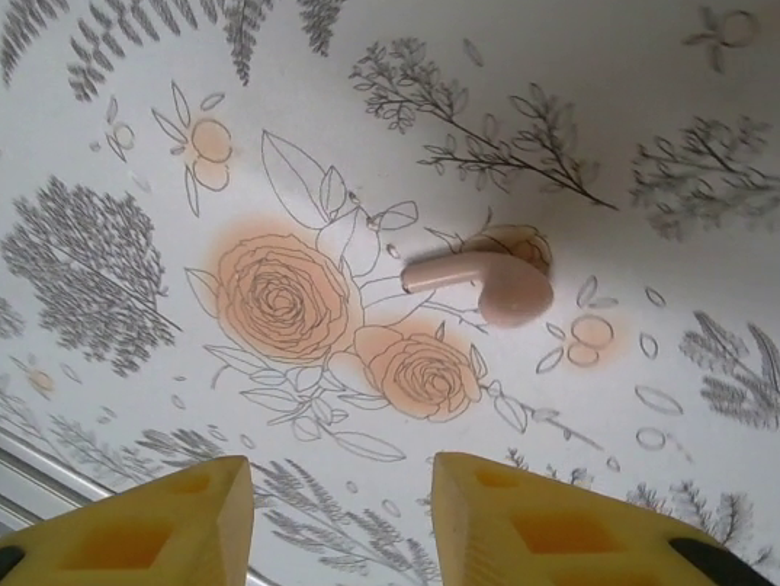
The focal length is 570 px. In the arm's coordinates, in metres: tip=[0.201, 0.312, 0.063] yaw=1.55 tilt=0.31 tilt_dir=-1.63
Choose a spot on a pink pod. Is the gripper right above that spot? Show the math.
Pink pod: pixel (516, 295)
Going straight down, the gripper lands at: (405, 321)
Gap right in the picture ≈ 0.026 m
Gap up in the picture ≈ 0.013 m
Picture right, in the arm's axes = (cos(yaw), sin(yaw)) = (cos(1.55), sin(1.55)) = (0.021, 1.000)
Picture up, in the arm's axes = (-sin(yaw), cos(yaw)) = (-1.000, 0.021)
Move = gap right · picture right + gap up · picture up = 0.026 · (0.021, 1.000) + 0.013 · (-1.000, 0.021) = (-0.012, 0.026) m
Target = tip + move = (0.201, 0.312) + (-0.012, 0.026) = (0.189, 0.338) m
Distance to move = √((-0.012)² + 0.026²) = 0.029 m
Lined up (within 0.02 m)? 0.029 ≥ 0.02, so no
